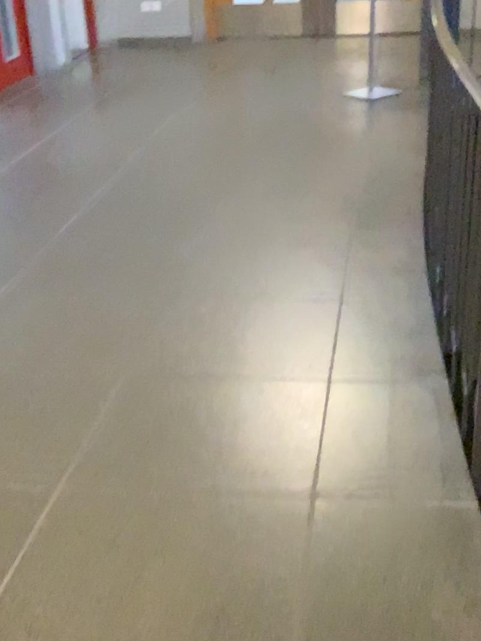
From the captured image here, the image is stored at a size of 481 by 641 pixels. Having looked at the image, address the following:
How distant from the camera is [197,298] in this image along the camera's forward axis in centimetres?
375

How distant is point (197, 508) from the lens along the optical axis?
2.44 m

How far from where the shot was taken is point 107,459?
2.68m

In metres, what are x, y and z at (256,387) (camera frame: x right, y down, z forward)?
(0.05, 0.21, 3.04)

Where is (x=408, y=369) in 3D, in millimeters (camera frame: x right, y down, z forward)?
(548, 161, 3107)

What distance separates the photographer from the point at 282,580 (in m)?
2.16

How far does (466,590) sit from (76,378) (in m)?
1.54

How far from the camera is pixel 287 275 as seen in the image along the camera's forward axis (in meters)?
3.92

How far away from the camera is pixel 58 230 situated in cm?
460

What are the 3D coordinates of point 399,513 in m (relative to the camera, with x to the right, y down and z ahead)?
(0.40, 0.49, 2.39)

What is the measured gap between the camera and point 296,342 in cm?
333

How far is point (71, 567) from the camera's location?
225 centimetres

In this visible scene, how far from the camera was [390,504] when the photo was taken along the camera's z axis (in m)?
2.42
